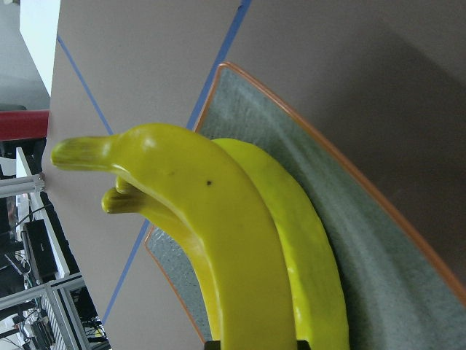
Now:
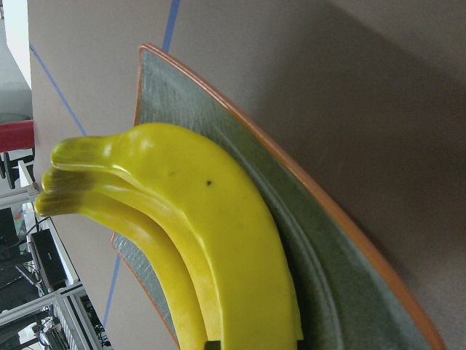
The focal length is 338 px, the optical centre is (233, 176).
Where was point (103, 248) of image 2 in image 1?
[114, 244]
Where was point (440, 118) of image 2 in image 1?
out of view
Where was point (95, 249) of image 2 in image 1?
[105, 245]
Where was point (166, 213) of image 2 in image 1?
hidden
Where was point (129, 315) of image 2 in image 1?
[136, 313]
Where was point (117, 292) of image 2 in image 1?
[124, 288]
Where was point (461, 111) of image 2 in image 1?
out of view
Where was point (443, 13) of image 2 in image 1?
out of view
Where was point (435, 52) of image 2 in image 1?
out of view
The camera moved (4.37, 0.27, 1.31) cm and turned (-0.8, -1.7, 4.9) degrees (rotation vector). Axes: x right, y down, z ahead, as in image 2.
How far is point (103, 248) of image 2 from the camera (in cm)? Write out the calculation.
Match in image 1: (114, 244)
Lens distortion: small
With the camera's turn undone = (114, 244) rotated by (0.8, 1.7, -4.9) degrees = (131, 248)
Shift in x = 131 - 103 = 28 px
Pixels from centre = 131 - 233 = -102 px
Depth = (focal length * move right - pixels from centre * move ahead) / shift = (338 * 4.37 - (-102) * 1.31) / 28 = (1477.06 - (-133.62)) / 28 = 1610.68 / 28 = 57.5 cm
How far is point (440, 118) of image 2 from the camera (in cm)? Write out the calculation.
Match in image 1: out of view, so can't triangulate
Depth: about 14.9 cm
